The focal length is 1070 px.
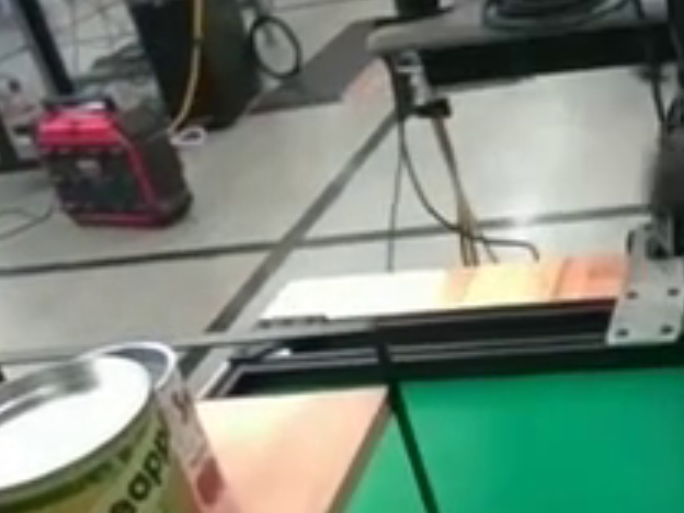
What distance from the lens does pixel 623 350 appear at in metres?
0.706

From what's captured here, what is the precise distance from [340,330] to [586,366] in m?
0.208

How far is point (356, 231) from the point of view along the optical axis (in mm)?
3284

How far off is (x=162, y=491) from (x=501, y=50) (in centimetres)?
83.8

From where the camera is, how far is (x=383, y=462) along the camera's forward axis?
2.252 feet

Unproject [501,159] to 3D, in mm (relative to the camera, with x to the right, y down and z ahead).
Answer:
(532, -316, 3523)

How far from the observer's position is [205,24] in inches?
180.54

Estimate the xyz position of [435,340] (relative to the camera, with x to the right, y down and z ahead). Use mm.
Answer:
(72, 63, 795)

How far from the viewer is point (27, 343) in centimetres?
315.1

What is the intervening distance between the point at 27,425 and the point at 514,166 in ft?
10.590

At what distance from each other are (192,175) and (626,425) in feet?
11.769

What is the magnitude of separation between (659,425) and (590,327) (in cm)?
12.6

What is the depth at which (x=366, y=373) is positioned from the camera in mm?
790

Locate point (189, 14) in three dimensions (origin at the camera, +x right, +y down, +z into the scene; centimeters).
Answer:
(-57.4, -94.7, 457.7)

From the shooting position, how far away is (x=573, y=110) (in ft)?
12.396

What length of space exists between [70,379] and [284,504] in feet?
0.371

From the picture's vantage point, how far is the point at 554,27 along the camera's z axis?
1.042 m

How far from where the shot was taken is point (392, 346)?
2.622 feet
